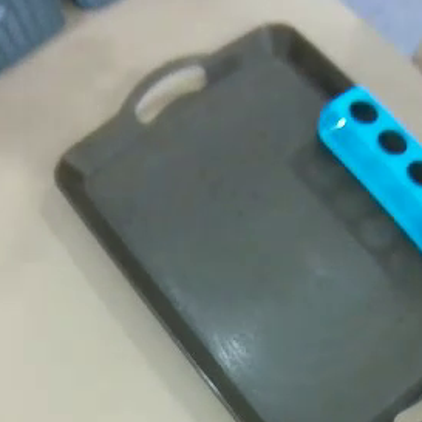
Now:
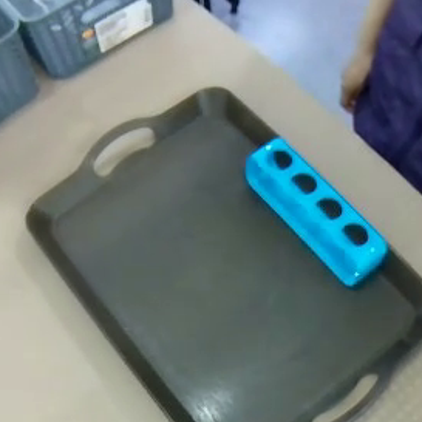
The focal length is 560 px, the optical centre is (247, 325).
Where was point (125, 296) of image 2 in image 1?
[177, 267]
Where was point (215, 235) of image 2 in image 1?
[282, 197]
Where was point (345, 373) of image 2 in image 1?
out of view
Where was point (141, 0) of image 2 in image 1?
out of view
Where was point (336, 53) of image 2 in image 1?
out of view
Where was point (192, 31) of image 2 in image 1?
out of view
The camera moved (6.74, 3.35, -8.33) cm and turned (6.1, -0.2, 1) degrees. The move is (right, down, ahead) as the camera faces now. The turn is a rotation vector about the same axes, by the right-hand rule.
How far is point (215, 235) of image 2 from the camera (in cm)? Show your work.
Same point in image 1: (282, 197)
Lens distortion: small
Without the rotation = (282, 197) rotated by (-6.1, 0.2, -1) degrees = (282, 258)
Disparity in x = 282 - 215 = 67 px
Pixels from centre = 282 - 247 = 35 px
Depth = (focal length * move right - pixels from centre * move ahead) / disparity = (560 * 6.74 - 35 * (-8.33)) / 67 = (3774.4 - (-291.55)) / 67 = 4065.95 / 67 = 60.7 cm
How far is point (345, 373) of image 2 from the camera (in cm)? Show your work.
Same point in image 1: out of view, so can't triangulate
Depth: about 55.3 cm
